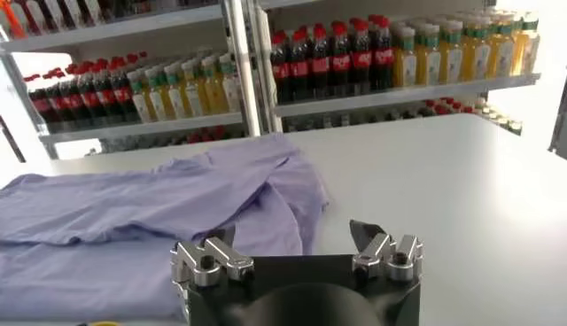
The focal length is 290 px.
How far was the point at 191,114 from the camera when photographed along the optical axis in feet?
3.693

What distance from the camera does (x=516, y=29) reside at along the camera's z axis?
910 millimetres

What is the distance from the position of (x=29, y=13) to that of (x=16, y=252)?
1.161m

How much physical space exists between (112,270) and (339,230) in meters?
0.229

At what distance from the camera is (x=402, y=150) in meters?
0.438

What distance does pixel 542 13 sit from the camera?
89.0cm

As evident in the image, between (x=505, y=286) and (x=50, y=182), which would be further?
(x=50, y=182)

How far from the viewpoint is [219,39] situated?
4.288 feet

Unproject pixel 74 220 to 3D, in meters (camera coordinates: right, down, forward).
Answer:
(-0.273, 0.069, 0.376)

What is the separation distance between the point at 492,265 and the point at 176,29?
141.6 cm

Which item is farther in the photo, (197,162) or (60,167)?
(60,167)

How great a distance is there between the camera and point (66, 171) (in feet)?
1.862

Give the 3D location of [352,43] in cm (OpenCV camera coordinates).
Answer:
(22.0, -41.2, 98.4)

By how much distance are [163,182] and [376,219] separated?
1.061ft

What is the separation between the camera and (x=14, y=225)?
39.6 cm

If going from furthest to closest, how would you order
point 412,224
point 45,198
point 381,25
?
1. point 381,25
2. point 45,198
3. point 412,224

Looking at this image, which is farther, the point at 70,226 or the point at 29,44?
the point at 29,44

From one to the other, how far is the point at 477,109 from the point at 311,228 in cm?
114.9

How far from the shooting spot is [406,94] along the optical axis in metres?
0.991

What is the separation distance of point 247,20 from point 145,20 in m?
0.355

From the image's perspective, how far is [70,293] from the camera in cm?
26.2

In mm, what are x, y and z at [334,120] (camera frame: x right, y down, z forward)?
(201, -195, 1235)

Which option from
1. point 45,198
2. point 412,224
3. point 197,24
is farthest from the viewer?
point 197,24
